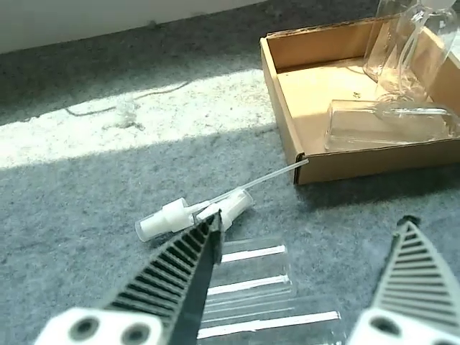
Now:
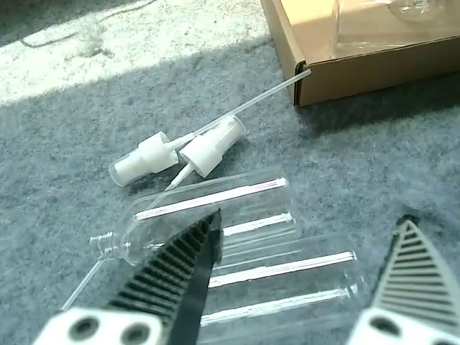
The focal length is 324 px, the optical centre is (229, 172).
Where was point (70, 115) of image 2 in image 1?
[102, 176]
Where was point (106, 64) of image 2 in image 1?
[137, 135]
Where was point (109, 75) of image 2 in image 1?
[139, 144]
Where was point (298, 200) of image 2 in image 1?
[295, 265]
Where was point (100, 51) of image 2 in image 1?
[133, 124]
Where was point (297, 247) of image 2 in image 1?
[292, 305]
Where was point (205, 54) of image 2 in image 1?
[222, 134]
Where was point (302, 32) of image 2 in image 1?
[302, 124]
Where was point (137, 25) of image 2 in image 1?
[166, 105]
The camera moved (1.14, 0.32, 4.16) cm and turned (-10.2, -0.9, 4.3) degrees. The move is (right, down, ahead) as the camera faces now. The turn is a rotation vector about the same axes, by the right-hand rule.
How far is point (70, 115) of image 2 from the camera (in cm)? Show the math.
Same point in image 1: (102, 176)
Lens distortion: small
With the camera's turn undone = (102, 176) rotated by (10.2, 0.9, -4.3) degrees = (105, 127)
Disparity in x = 105 - 70 = 35 px
Pixels from centre = 105 - 229 = -124 px
Depth = (focal length × move right - pixels from centre × move ahead) / disparity = (324 × 1.14 - (-124) × 4.16) / 35 = (369.36 - (-515.84)) / 35 = 885.2 / 35 = 25.3 cm
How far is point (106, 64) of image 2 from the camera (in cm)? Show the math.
Same point in image 1: (137, 135)
Lens distortion: small
With the camera's turn undone = (137, 135) rotated by (10.2, 0.9, -4.3) degrees = (135, 82)
Disparity in x = 135 - 106 = 29 px
Pixels from centre = 135 - 229 = -94 px
Depth = (focal length × move right - pixels from centre × move ahead) / disparity = (324 × 1.14 - (-94) × 4.16) / 29 = (369.36 - (-391.04)) / 29 = 760.4 / 29 = 26.2 cm
